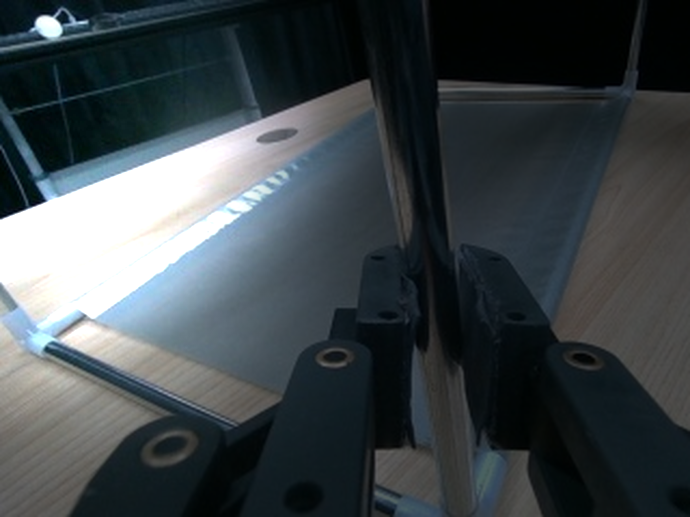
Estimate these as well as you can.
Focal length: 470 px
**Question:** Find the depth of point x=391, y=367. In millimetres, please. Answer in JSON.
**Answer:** {"answer_mm": 77}

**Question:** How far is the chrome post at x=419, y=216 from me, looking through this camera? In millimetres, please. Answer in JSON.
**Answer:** {"answer_mm": 85}

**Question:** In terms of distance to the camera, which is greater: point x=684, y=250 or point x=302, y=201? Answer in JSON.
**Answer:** {"answer": "point x=302, y=201"}

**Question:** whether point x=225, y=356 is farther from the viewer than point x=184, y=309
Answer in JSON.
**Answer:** {"answer": false}

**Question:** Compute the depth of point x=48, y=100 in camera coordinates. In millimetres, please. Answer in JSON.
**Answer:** {"answer_mm": 1606}

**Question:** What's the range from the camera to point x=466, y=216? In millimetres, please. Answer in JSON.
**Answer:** {"answer_mm": 320}

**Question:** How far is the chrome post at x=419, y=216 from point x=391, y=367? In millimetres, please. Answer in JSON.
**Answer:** {"answer_mm": 27}

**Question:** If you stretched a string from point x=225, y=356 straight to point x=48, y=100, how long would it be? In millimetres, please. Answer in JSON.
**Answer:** {"answer_mm": 1726}

